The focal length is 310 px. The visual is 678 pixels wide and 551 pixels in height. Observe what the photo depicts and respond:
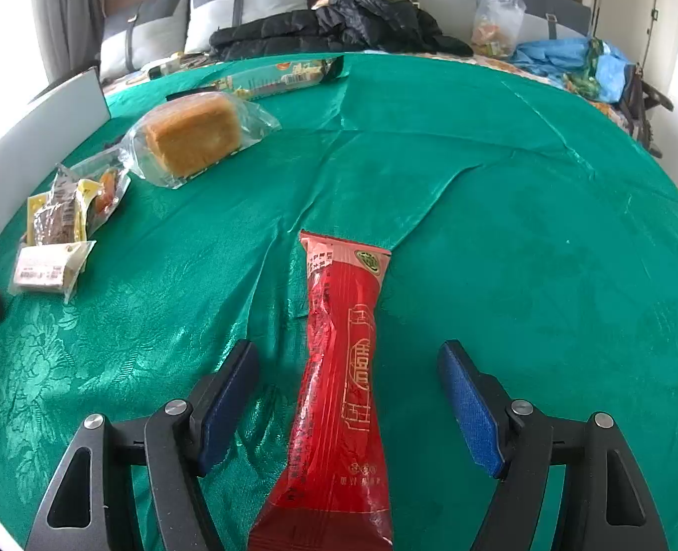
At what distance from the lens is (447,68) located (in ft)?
1.257

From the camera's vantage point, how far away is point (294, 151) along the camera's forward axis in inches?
8.41

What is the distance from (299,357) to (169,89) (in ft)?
1.672

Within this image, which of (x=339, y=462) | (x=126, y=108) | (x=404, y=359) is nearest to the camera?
(x=339, y=462)

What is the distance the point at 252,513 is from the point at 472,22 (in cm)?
137.6

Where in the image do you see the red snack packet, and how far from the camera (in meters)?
(342, 393), 0.082 meters

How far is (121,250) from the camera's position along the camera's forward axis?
15.7 centimetres

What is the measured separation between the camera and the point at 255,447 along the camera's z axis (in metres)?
0.095

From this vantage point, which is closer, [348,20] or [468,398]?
[468,398]

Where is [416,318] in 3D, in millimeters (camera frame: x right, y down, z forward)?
(33, 18, 128)

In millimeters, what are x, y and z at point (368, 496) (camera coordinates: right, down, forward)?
(7, 56, 63)

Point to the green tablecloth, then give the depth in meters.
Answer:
(523, 213), 0.166 meters

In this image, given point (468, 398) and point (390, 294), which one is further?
point (390, 294)

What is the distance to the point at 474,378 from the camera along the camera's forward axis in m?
0.086

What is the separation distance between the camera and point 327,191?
0.595 ft

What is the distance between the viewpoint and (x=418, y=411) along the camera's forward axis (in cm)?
10.4

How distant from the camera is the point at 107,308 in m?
0.131

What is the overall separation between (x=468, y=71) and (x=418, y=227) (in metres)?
0.413

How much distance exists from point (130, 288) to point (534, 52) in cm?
137.6
